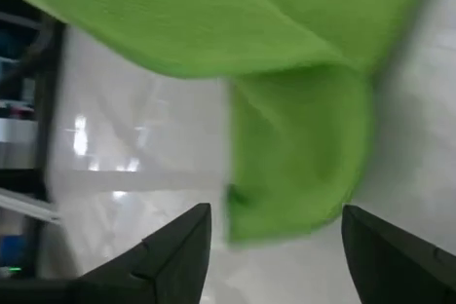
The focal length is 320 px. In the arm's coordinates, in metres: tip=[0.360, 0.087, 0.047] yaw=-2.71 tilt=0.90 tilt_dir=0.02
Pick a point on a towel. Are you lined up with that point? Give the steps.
Towel: at (297, 39)
Spot straight below the gripper: (334, 203)
Error right in the picture ≈ -0.008 m
Error up in the picture ≈ 0.066 m
Picture right, in the arm's axes = (cos(yaw), sin(yaw)) = (cos(-2.71), sin(-2.71)) = (-0.908, -0.418)
Picture up, in the arm's axes = (-sin(yaw), cos(yaw)) = (0.418, -0.908)
Move = error right × picture right + error up × picture up = -0.008 × (-0.908, -0.418) + 0.066 × (0.418, -0.908) = (0.035, -0.057) m
Target = tip + move = (0.360, 0.087) + (0.035, -0.057) = (0.395, 0.030) m
Length of the move = √(0.035² + (-0.057)²) = 0.067 m
Lined up (within 0.02 m)? 0.067 ≥ 0.02, so no
